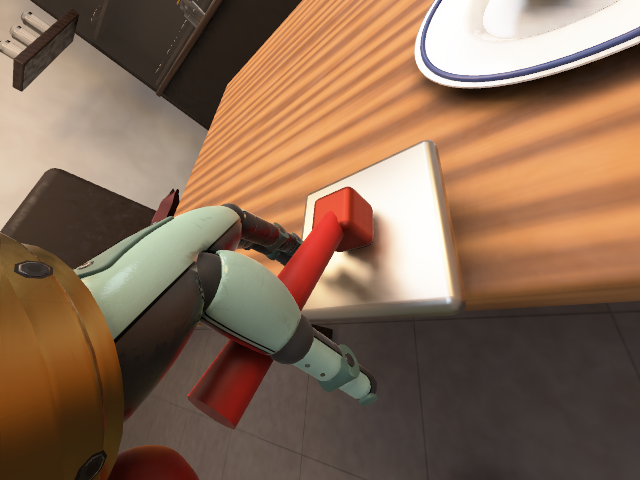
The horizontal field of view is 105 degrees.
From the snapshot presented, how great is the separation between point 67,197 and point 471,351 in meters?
1.990

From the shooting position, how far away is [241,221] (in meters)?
0.119

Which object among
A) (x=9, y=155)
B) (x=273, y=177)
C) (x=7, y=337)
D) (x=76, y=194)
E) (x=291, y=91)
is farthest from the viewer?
(x=9, y=155)

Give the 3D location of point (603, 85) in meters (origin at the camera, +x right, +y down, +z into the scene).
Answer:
(0.198, -0.108, 0.172)

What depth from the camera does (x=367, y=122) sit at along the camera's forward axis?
1.085 feet

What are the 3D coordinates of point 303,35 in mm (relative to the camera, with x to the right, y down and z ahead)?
(-45, -554, 669)

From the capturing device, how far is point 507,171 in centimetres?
19.1

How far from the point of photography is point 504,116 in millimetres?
210

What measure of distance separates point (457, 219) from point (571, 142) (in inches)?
3.38

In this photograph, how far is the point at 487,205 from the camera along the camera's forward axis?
0.625ft

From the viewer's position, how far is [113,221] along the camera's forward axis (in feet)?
4.767

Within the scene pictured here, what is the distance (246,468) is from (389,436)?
2.488ft

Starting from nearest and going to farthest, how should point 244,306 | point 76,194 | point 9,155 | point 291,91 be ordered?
1. point 244,306
2. point 291,91
3. point 76,194
4. point 9,155

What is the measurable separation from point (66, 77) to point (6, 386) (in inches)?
158.02

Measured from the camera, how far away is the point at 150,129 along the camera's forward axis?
3100 mm

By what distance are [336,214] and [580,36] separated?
22.0 centimetres

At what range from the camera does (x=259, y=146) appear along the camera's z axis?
0.552 m

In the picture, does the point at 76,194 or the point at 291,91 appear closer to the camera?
the point at 291,91

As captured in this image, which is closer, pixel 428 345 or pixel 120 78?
pixel 428 345

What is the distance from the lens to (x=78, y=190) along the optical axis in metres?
1.365

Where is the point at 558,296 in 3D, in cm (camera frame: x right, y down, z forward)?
(15.0, 3.6, 15.6)

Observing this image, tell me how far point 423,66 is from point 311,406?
47.00 inches

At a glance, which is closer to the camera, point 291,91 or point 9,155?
point 291,91
